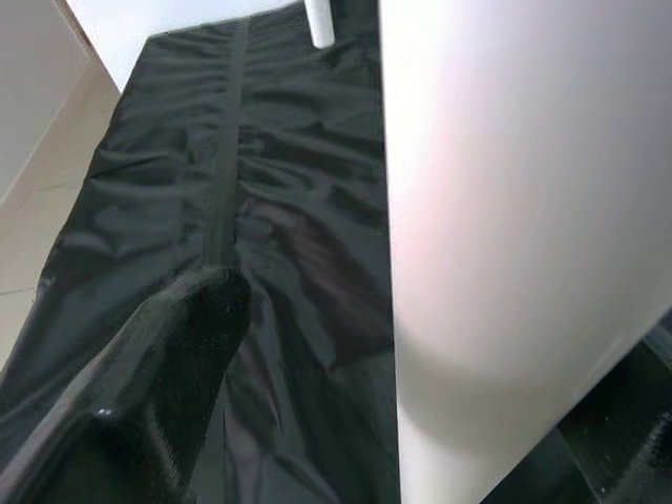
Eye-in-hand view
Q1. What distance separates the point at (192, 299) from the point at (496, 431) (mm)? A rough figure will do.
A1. roughly 58mm

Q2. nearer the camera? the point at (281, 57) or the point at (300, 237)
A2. The point at (300, 237), it seems.

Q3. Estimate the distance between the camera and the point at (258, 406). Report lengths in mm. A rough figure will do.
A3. Maybe 203mm.

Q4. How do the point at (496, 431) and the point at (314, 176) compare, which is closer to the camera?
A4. The point at (496, 431) is closer.

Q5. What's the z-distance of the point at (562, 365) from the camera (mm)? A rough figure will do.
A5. The camera is 67mm from the point at (562, 365).

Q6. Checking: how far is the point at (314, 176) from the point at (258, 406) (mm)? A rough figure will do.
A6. Around 171mm.

